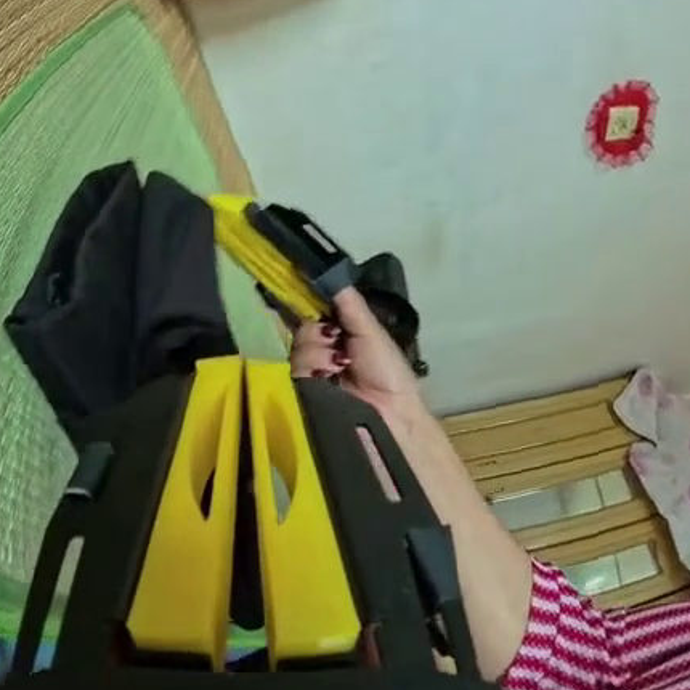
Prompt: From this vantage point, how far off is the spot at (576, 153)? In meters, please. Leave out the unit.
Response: 1.093

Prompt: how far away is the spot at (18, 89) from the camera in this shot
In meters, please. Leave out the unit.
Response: 0.213

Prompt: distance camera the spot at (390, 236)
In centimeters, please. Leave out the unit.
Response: 123.4

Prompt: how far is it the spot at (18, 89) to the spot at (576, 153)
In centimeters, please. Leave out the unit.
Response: 125.2

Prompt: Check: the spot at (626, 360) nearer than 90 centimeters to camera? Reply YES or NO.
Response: NO.

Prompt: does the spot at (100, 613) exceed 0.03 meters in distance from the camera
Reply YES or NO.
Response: YES.

